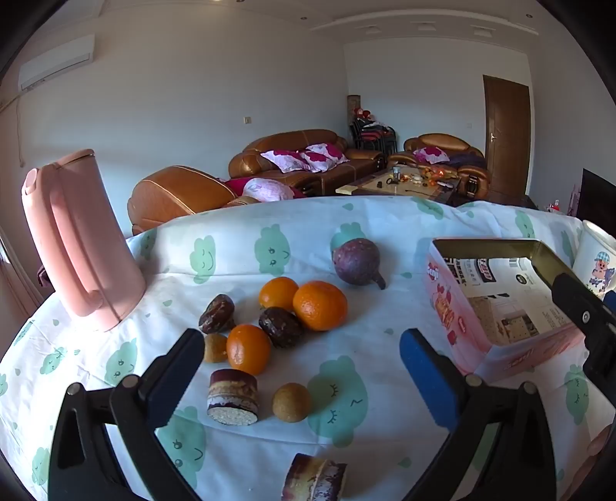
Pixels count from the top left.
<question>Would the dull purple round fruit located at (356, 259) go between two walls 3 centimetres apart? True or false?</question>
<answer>false</answer>
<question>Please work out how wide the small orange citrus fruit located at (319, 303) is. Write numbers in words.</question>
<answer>four centimetres</answer>
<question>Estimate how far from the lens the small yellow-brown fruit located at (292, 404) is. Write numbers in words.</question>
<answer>thirteen centimetres</answer>
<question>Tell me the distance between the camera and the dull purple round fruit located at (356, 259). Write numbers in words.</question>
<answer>twenty-two centimetres</answer>
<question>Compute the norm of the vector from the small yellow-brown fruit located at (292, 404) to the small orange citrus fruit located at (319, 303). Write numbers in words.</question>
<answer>eight centimetres</answer>
